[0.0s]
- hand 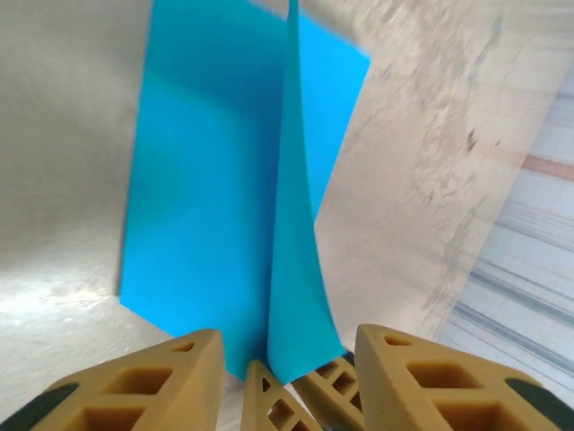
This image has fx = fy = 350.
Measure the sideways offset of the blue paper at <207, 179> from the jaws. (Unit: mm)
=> left 28
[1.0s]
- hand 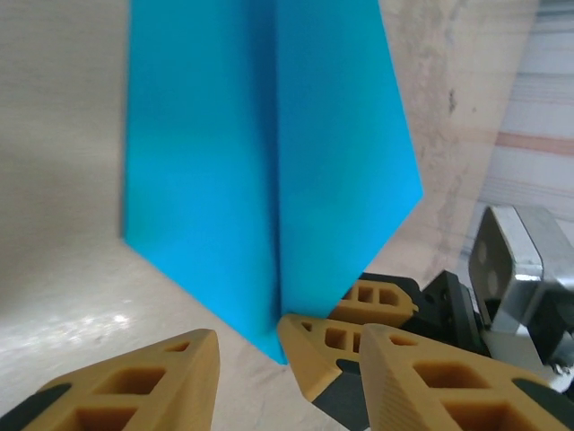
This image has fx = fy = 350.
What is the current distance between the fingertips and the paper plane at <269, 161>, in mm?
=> 81
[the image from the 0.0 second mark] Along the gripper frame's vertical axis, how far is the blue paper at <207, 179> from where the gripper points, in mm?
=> up 28
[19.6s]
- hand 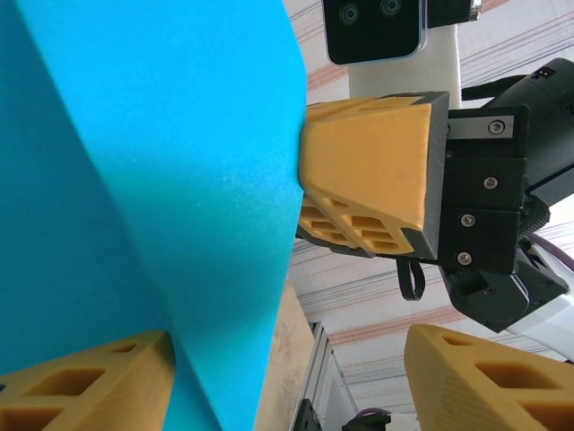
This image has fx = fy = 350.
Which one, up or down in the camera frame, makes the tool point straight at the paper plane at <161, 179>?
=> up
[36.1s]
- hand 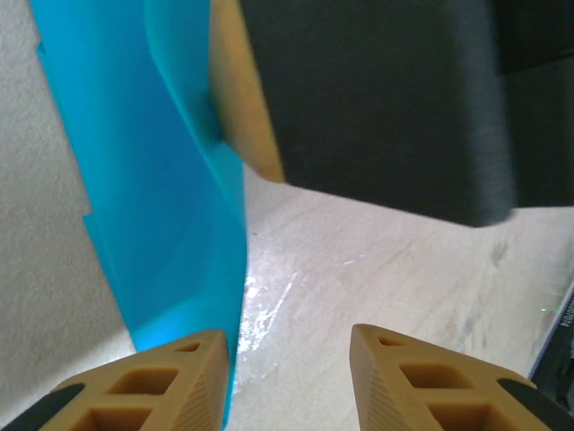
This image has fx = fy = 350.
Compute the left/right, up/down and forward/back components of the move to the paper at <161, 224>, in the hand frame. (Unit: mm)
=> left 39 / up 21 / forward 27
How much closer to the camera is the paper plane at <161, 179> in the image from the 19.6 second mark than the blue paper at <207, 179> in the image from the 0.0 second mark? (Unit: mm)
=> 57
